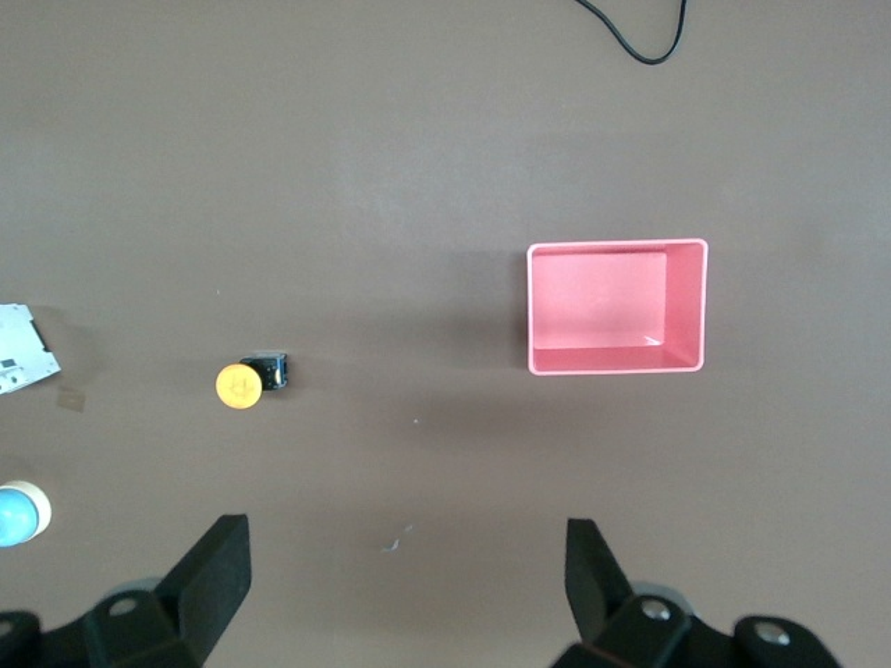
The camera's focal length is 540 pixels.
Q1. Can you tell me the distance from the gripper's fingers to the pink bin at <617, 306>? A rough figure will do.
A1. ~0.39 m

Q2. Going 0.67 m along the direction the fingers point: short of the yellow button at <240, 386> still?
A2. no

Q3. Looking at this frame, should the TCP go left to align with the yellow button at <240, 386>?
A3. yes

